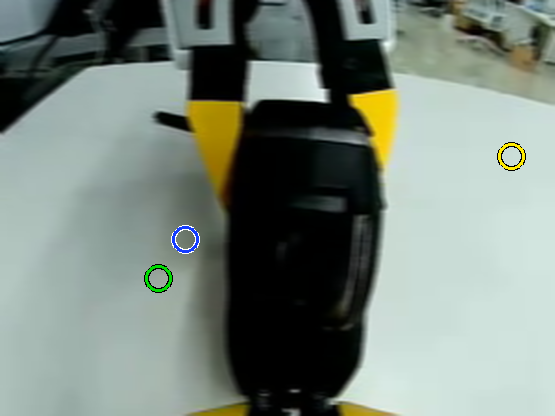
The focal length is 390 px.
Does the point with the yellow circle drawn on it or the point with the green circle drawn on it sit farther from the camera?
The point with the yellow circle drawn on it
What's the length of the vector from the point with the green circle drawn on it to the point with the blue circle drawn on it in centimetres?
2.9 centimetres
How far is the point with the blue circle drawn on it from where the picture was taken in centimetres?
20.0 centimetres
